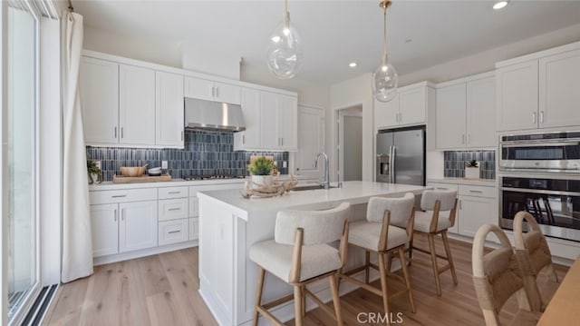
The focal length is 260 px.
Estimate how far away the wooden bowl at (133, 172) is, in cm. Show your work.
Edges: (120, 170), (146, 170)
True span ≈ 32.5 cm
Apparent span = 146 − 120 = 26 px
Distance = focal length × true span ÷ apparent span = 260 × 32.5 ÷ 26 = 325.0 cm
